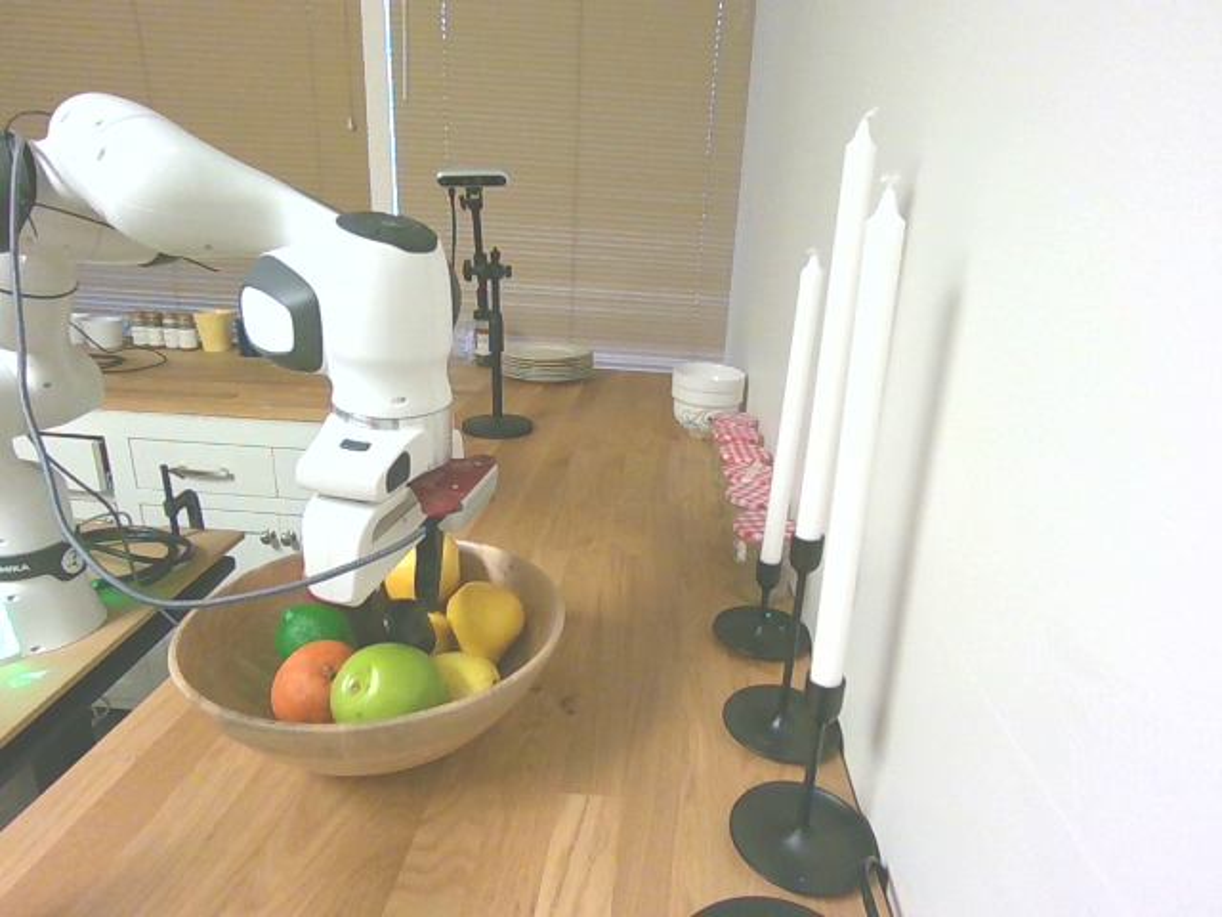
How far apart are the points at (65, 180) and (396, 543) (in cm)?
44.1
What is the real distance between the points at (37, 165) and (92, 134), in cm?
9.2
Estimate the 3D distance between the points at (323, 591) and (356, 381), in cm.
14.7
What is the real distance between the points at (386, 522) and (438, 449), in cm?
6.6
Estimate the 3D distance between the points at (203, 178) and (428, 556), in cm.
37.7
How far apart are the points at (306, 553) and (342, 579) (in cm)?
3.1
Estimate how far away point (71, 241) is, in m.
0.735
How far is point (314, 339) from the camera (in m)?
0.523
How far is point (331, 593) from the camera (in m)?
0.515
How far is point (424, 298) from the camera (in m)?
0.505
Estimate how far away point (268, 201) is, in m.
0.669
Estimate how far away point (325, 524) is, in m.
0.503
